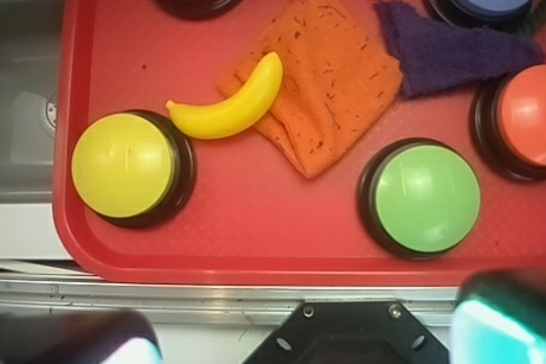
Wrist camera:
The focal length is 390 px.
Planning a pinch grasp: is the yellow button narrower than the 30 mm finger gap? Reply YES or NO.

NO

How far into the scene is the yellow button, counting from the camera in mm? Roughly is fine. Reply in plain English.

That's 245 mm.

